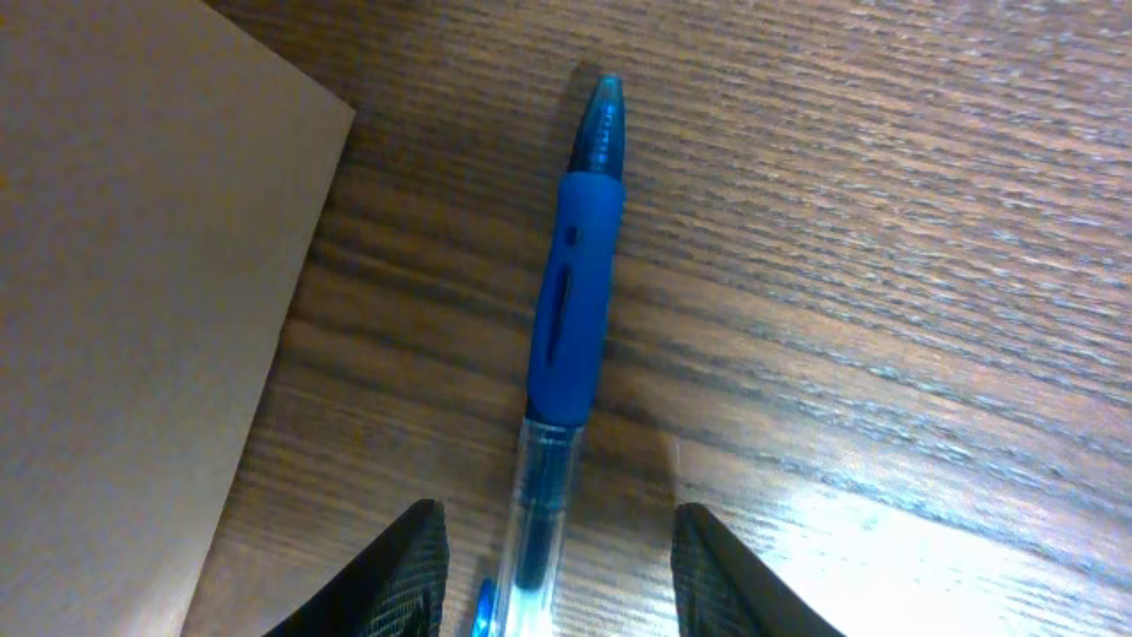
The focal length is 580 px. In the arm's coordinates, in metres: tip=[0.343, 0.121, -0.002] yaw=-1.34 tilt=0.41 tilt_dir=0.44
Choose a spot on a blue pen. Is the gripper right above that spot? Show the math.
Blue pen: pixel (513, 613)
Going straight down, the gripper lands at: (561, 520)
Gap right in the picture ~ -0.008 m
Gap up in the picture ~ -0.018 m
Picture right, in the arm's axes = (cos(yaw), sin(yaw)) = (cos(-1.34), sin(-1.34)) = (0.229, -0.973)
Picture up, in the arm's axes = (-sin(yaw), cos(yaw)) = (0.973, 0.229)
Move = gap right * picture right + gap up * picture up = -0.008 * (0.229, -0.973) + (-0.018) * (0.973, 0.229) = (-0.019, 0.004) m
New position = tip + move = (0.343, 0.121) + (-0.019, 0.004) = (0.324, 0.125) m
Length of the move = sqrt((-0.019)**2 + 0.004**2) = 0.019 m
Lined up (within 0.02 m)? 0.019 < 0.02, so yes
